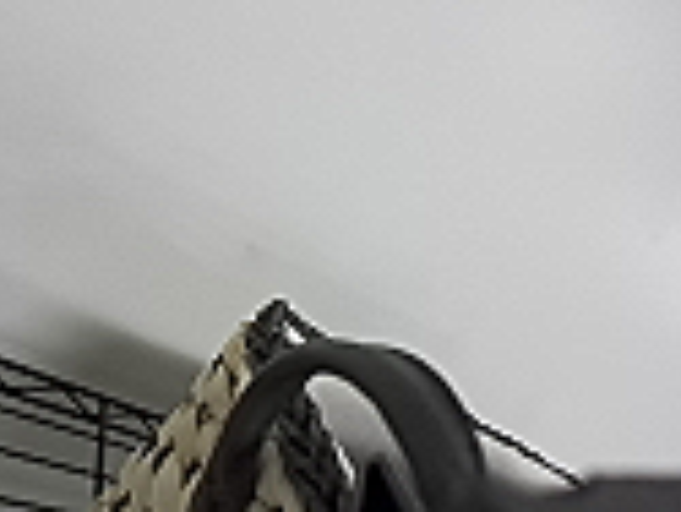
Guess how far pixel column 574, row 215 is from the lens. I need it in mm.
~518 mm

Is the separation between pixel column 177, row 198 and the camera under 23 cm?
no

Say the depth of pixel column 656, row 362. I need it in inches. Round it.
~27 in

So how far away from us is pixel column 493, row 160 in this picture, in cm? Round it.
~45 cm

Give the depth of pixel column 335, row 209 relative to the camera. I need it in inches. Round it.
~16 in

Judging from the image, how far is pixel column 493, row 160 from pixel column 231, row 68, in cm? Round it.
~24 cm

